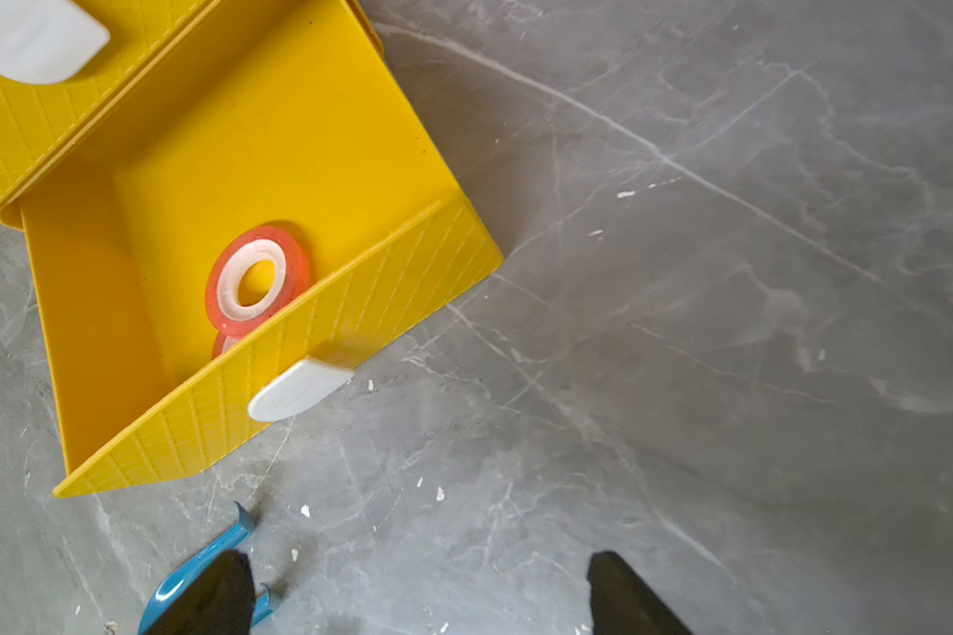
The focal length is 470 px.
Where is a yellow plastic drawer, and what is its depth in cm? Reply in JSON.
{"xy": [265, 125], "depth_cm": 25.9}
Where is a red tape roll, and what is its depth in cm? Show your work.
Pixel: (260, 246)
Opposite edges: (207, 312), (299, 244)
Apparent size = sqrt((299 - 207)^2 + (312 - 244)^2) = 114 px
Physical size ≈ 5.6 cm
Depth = focal length * physical size / apparent size = 470 * 5.6 / 114 = 23.1 cm
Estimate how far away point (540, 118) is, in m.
0.20
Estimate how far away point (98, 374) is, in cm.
21.8
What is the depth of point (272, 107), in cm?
25.9
